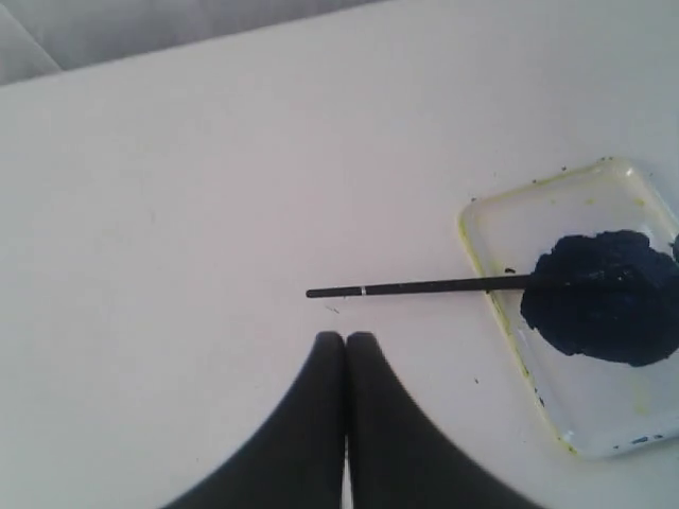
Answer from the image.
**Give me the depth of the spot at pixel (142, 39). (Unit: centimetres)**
81.9cm

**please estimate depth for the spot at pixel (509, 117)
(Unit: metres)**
0.615m

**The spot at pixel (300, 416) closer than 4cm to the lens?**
no

